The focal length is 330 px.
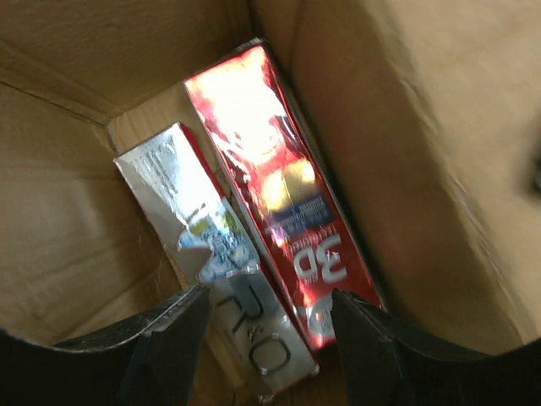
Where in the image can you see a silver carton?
[194,220]

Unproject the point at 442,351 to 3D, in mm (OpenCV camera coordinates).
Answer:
(40, 34, 75)

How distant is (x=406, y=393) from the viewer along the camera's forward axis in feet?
0.246

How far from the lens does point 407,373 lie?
7.4 centimetres

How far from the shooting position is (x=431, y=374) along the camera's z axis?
0.063 meters

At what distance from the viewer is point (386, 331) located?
90 millimetres

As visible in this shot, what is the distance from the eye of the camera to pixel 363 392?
4.13 inches

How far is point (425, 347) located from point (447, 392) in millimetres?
21

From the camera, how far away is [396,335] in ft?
0.284

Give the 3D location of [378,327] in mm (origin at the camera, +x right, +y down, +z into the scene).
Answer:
(31, 36, 93)

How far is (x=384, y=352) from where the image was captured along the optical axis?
0.085 meters

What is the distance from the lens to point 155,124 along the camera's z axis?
24.6 cm

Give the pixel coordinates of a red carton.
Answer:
(270, 169)

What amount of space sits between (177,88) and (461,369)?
24.0cm
